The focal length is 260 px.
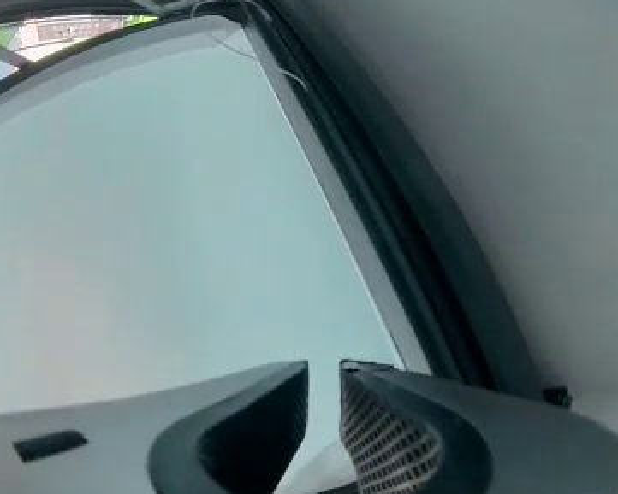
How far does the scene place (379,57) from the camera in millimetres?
318

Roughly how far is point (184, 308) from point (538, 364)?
0.408 meters

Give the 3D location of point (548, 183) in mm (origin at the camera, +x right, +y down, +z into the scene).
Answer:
(236, -61, 193)

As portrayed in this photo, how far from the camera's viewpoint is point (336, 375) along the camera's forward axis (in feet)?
0.875

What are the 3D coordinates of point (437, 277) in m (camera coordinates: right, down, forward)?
(0.114, 0.028, 0.214)

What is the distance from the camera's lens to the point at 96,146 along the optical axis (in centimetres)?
31.5

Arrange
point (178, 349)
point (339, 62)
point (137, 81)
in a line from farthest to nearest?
1. point (137, 81)
2. point (339, 62)
3. point (178, 349)

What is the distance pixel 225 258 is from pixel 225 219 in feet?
0.164

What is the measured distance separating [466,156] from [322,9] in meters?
0.397

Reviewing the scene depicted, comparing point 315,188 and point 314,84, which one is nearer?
point 314,84

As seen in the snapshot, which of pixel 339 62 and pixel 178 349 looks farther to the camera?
pixel 339 62

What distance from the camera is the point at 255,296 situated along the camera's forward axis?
28.5 centimetres

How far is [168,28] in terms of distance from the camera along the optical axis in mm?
382

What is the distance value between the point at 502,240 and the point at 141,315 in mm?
409

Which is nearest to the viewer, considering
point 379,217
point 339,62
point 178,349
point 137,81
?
point 379,217

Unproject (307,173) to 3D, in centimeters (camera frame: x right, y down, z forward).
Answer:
(-0.3, -10.1, 34.7)

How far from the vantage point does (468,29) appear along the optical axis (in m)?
0.210

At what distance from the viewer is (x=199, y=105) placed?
1.185 ft

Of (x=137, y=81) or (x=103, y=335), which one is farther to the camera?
(x=137, y=81)

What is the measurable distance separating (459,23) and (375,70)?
13.8 cm

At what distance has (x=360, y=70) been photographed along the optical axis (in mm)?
324

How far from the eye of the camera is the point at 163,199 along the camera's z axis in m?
0.305

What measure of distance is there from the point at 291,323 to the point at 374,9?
0.461 m
